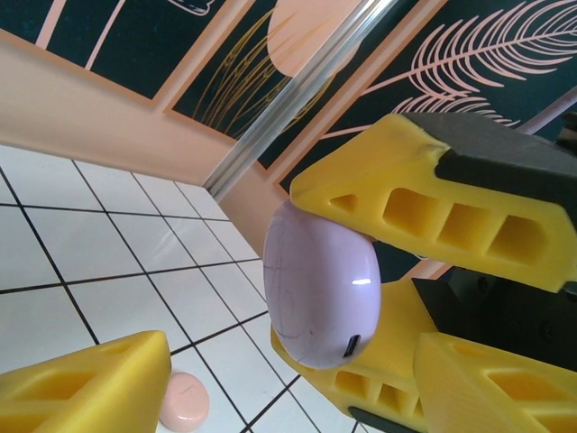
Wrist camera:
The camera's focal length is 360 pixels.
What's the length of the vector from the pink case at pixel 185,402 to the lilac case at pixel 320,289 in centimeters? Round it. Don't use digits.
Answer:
Twenty-seven centimetres
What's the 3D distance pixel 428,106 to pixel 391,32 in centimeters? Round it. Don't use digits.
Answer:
Seventeen centimetres
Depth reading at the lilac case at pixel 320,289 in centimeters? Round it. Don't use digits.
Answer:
Eight centimetres
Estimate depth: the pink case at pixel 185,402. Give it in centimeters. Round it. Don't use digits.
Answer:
Thirty centimetres
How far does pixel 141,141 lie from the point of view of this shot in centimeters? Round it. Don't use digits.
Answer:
Fifty-eight centimetres
